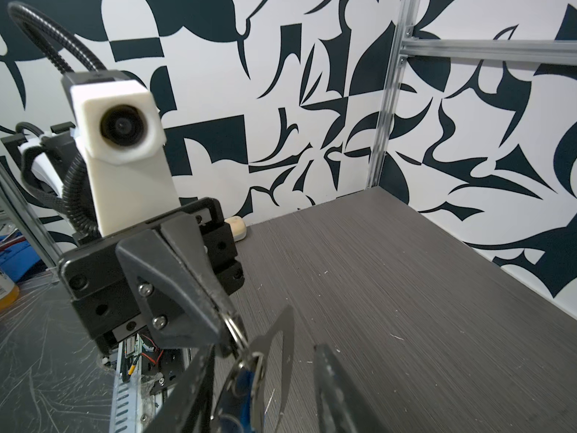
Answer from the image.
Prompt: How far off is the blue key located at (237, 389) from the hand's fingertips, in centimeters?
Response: 1.4 cm

